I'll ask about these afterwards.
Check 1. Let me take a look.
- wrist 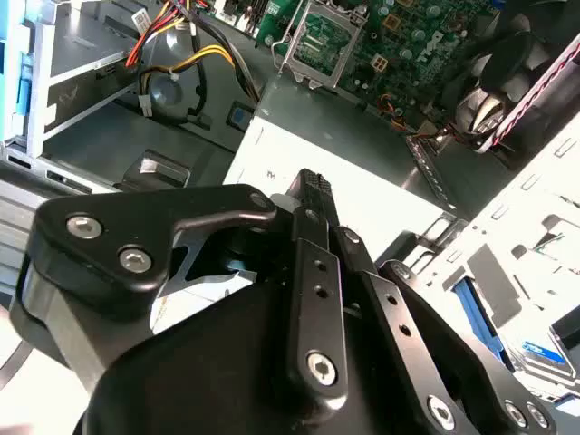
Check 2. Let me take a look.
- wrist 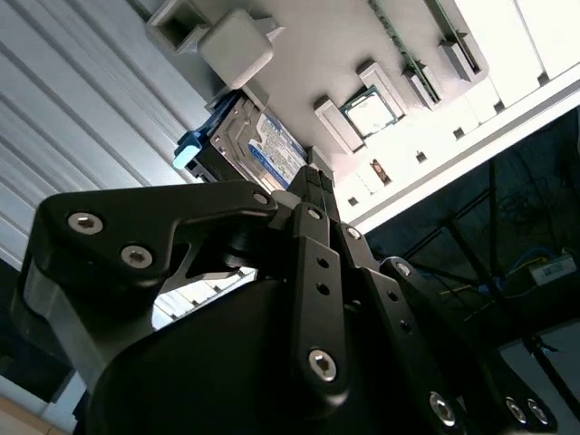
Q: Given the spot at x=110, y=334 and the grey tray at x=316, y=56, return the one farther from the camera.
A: The grey tray at x=316, y=56
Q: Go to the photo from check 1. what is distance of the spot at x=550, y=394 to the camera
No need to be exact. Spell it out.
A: Thirty-three centimetres
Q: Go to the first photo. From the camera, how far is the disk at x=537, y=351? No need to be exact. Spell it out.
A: Thirty-four centimetres
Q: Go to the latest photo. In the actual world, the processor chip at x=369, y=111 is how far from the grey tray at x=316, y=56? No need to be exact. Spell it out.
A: Seven centimetres
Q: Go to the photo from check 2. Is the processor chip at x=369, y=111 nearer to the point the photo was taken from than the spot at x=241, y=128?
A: No
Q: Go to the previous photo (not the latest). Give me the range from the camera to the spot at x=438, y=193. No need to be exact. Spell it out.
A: Twenty-four centimetres
